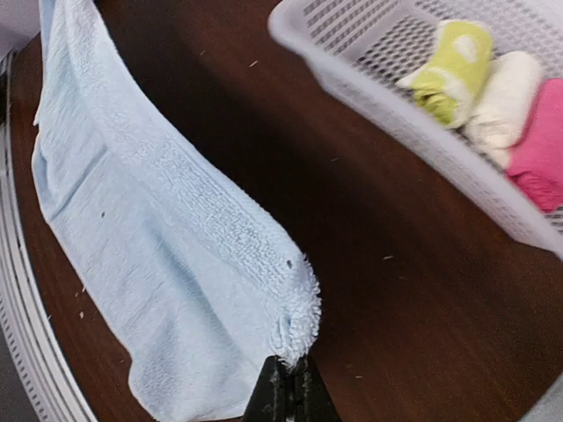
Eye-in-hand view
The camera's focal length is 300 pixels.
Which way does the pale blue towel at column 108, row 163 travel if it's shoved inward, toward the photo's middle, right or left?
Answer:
right
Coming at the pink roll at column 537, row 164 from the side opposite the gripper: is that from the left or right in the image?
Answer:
right
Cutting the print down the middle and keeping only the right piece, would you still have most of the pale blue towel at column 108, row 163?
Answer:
no
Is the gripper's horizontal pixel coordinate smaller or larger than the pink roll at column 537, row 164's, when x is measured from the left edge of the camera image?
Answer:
smaller
